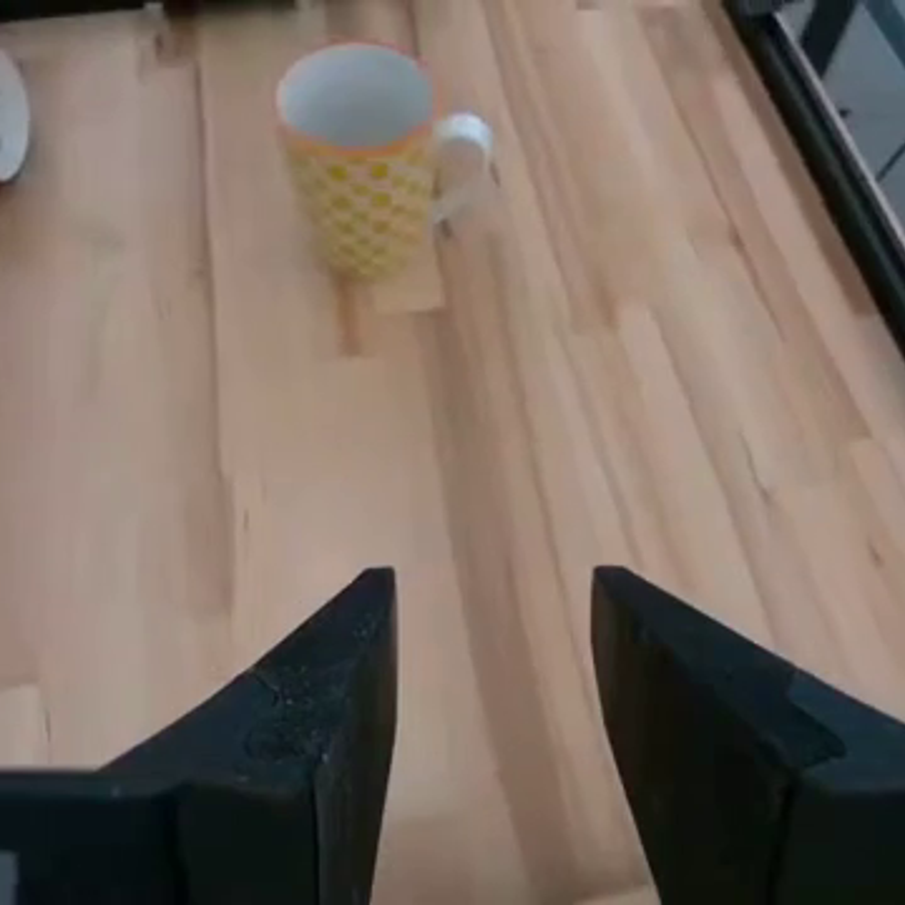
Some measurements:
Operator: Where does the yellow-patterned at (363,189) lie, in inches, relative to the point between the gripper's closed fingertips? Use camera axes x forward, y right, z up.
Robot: (11.8, -1.7, 6.1)
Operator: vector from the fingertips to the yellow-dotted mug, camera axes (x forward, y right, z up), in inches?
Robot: (12.4, -2.2, 8.6)
